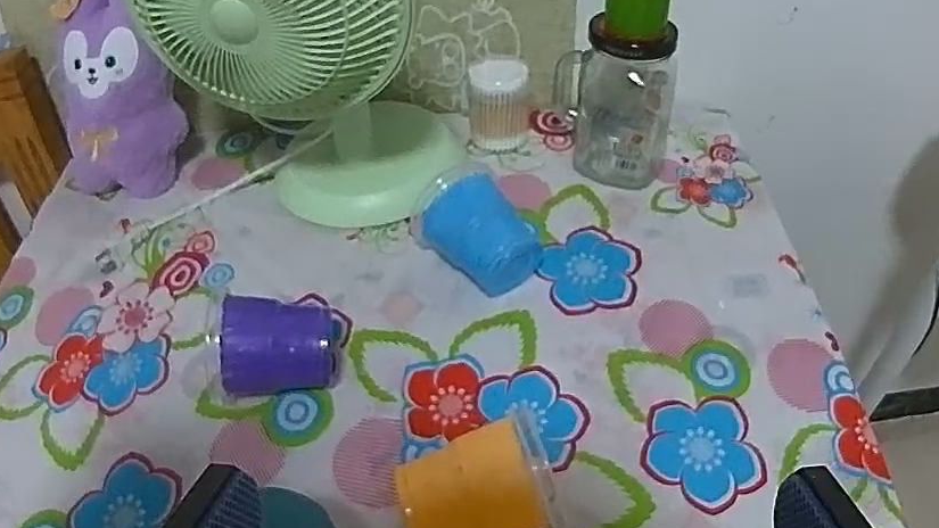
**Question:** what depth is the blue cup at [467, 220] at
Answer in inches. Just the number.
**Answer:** 19.5

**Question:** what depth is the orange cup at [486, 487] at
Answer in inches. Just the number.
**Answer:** 13.5

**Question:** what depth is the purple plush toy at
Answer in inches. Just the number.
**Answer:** 22.0

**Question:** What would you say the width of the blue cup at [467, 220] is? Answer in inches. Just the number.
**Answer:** 2.4

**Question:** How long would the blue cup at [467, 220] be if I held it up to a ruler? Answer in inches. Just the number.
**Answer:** 3.8

